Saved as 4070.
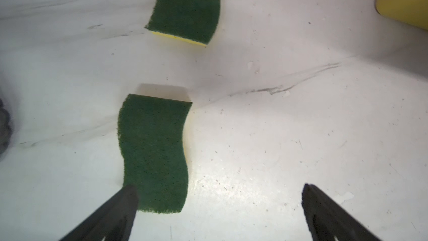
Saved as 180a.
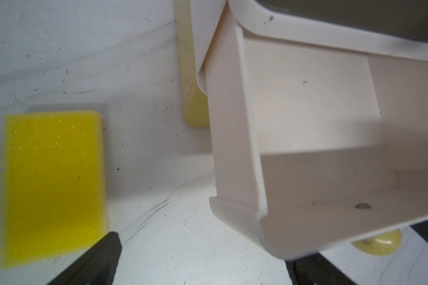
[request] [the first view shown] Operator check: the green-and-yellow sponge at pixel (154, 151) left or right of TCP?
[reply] left
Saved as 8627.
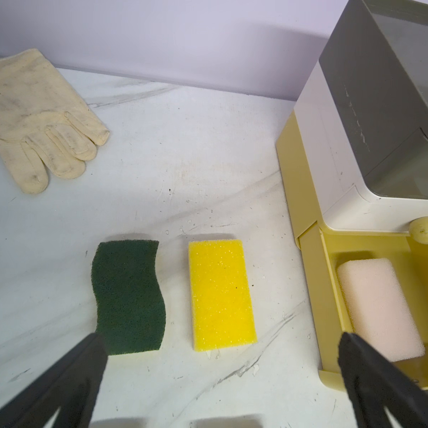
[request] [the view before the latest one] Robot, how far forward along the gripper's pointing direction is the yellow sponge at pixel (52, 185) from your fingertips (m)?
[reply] 0.049
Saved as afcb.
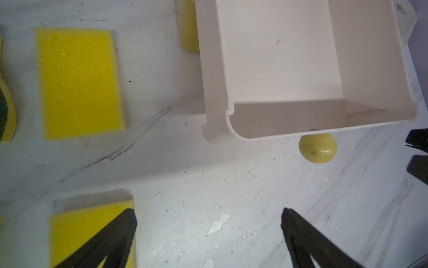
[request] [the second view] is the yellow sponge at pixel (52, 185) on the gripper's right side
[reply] No.
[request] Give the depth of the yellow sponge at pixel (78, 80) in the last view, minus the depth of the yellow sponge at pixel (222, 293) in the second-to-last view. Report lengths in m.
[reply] -0.118
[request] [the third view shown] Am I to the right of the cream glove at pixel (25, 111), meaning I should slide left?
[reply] Yes.
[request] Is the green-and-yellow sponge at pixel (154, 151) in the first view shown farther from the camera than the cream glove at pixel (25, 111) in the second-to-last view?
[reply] No.
